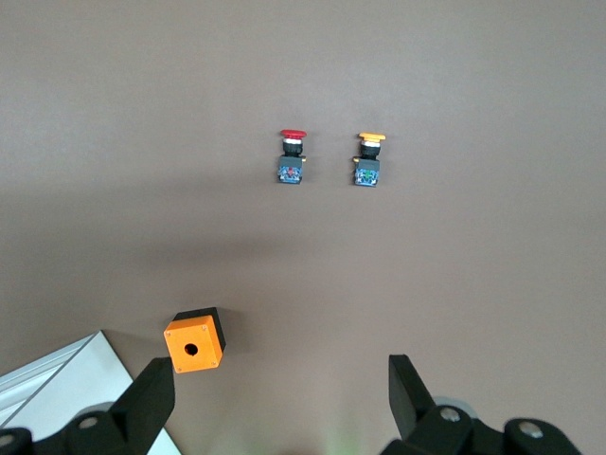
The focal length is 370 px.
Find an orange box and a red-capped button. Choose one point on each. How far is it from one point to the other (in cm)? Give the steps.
Orange box: at (194, 336), depth ≈ 57.6 cm
Red-capped button: at (289, 133), depth ≈ 53.1 cm
Gap in the image plane ≈ 34.4 cm
Depth gap = 57.6 − 53.1 = 4.5 cm
Total distance = √(gap in the image plane² + depth gap²) = √(34.4² + 4.5²) = 34.7 cm
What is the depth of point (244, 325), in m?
0.638
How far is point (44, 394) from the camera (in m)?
0.481
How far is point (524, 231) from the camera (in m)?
0.591
